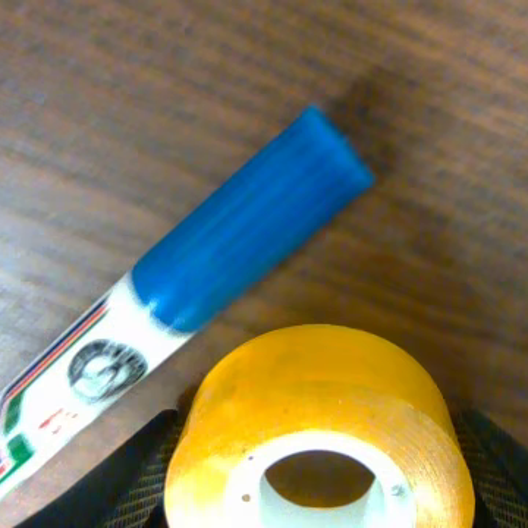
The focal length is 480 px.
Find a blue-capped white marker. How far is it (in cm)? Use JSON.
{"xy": [304, 176], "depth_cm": 6.7}
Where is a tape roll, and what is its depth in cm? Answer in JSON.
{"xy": [317, 395], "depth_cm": 7.2}
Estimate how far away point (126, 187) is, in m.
0.080
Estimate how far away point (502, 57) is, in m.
0.073
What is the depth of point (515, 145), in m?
0.078
